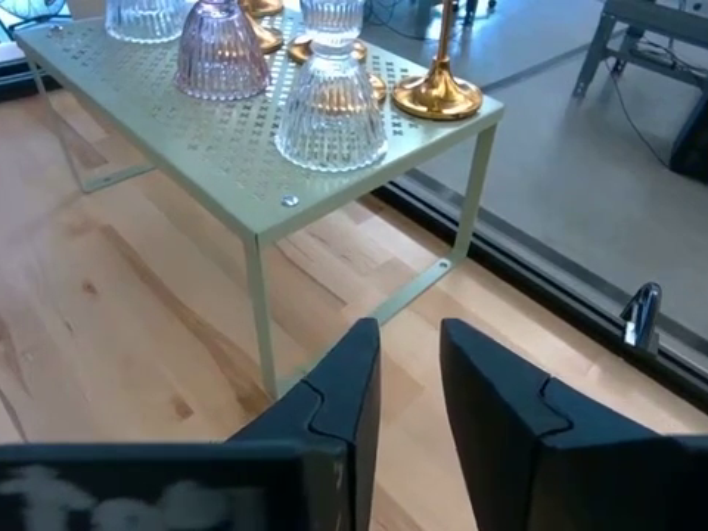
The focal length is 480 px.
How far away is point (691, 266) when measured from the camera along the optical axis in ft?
5.728

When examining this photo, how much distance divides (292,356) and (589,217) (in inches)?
74.19

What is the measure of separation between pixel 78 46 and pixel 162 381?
266 mm

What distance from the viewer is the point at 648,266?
173.4 cm

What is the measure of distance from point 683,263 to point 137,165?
193.6cm

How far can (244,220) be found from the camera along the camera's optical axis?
0.791 feet

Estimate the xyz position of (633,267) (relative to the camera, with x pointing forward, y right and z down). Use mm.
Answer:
(1731, 1042, 8)

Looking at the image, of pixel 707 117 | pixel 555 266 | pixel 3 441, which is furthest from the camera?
pixel 707 117

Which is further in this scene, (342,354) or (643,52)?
(643,52)

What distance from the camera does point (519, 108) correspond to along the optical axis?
259.0cm

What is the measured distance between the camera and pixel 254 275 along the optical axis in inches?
10.21

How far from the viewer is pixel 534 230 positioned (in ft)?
6.066

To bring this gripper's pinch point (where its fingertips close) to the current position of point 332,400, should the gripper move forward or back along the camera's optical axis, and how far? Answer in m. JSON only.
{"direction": "back", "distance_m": 0.041}

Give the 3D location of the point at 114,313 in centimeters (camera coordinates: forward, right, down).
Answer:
(38.4, -18.8, 3.8)

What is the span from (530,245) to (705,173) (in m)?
1.075

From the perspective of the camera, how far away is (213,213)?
0.845 feet

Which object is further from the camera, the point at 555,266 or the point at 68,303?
the point at 555,266

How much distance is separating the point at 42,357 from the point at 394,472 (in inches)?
10.32

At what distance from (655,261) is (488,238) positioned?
5.432 ft

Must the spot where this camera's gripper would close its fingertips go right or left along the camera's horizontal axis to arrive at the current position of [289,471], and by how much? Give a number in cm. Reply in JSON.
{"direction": "left", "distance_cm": 2.0}

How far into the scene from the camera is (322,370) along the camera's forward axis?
0.078 meters

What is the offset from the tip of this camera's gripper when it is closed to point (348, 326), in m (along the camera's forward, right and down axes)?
(0.279, -0.019, 0.031)

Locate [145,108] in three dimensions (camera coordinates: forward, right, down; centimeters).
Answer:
(31.6, -13.6, -10.3)

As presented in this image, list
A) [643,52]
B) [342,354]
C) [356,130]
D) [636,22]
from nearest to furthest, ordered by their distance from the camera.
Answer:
1. [342,354]
2. [356,130]
3. [636,22]
4. [643,52]

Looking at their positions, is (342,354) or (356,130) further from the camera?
(356,130)

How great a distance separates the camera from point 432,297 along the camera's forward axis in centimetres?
41.6

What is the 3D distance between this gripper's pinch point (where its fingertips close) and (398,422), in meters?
0.241
